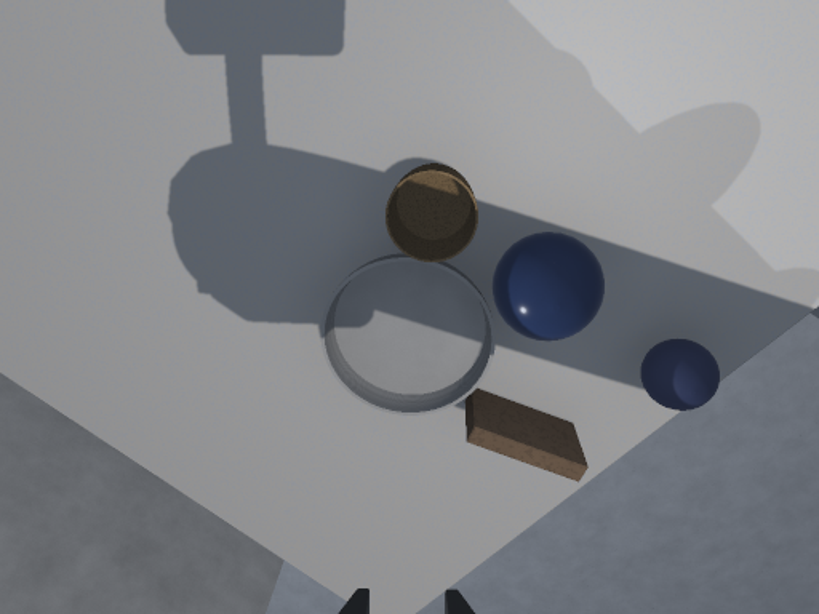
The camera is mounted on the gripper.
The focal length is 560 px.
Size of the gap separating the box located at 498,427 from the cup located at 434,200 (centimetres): 9 cm
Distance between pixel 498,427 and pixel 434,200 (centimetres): 13 cm
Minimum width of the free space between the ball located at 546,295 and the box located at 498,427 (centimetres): 6 cm
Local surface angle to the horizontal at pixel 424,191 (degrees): 0 degrees
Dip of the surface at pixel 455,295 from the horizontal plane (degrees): 0 degrees
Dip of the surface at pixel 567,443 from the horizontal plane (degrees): 90 degrees
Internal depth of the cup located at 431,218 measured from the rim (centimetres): 3 cm
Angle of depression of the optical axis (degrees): 67 degrees
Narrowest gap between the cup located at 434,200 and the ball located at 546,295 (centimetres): 2 cm
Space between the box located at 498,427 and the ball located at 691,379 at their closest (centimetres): 5 cm
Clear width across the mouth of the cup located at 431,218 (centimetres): 4 cm
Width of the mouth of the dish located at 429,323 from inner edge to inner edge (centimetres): 10 cm
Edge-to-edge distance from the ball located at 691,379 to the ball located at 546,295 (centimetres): 5 cm
